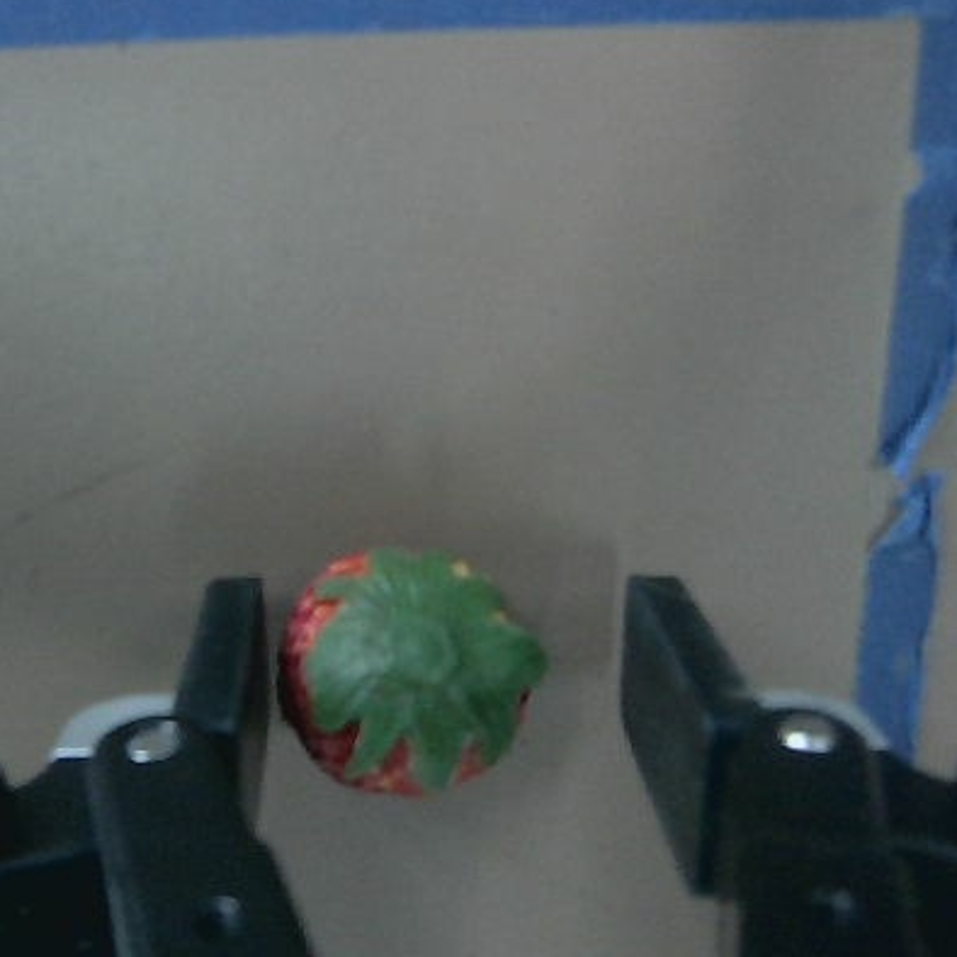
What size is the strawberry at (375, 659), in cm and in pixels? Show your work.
Real span ≈ 3.0 cm
Endpoints: (289, 619), (516, 725)
Apparent span = √((516 - 289)² + (725 - 619)²) = 251 px
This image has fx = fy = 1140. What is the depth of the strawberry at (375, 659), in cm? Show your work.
Depth = focal length × real span / apparent span = 1140 × 3.0 / 251 = 13.6 cm
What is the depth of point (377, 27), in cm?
13.6
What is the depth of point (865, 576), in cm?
15.4
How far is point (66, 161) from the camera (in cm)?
14.0
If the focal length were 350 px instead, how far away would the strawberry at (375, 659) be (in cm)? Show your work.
Depth = focal length × real span / apparent span = 350 × 3.0 / 251 = 4.2 cm
